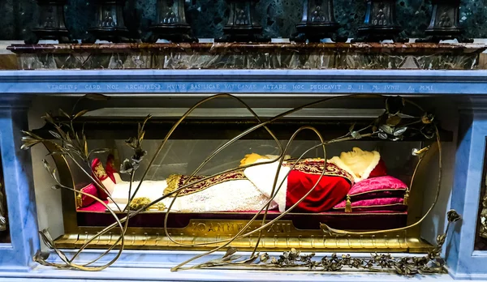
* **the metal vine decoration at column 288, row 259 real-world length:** 2.3 meters
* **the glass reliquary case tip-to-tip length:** 2.3 meters
